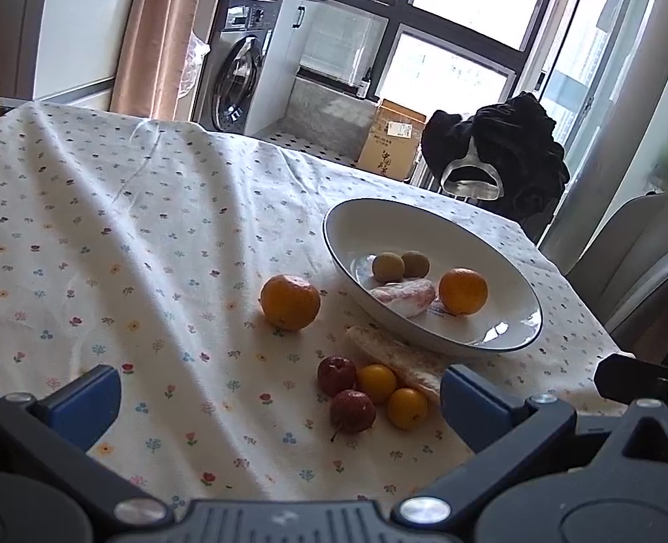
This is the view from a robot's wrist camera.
What's the depth of the spot at column 466, row 283 in this frame?
390 millimetres
For this image, determine the depth of the spot at column 8, row 315.
237 millimetres
How far into the scene is the spot at column 452, row 38, counting from the camera?
2538 millimetres
what depth is the spot at column 275, row 112 at
2649 millimetres
checking depth order, the spot at column 245, row 46 or the spot at column 182, row 325 nearer the camera?
the spot at column 182, row 325
How far back from the lens is the spot at column 636, row 217?
1164 millimetres
How far is the spot at column 245, row 46 away from the spot at column 466, row 283?
1712 millimetres
Estimate how far the spot at column 636, row 217 lies from the spot at column 8, row 315 in the physical scene.
1406 millimetres
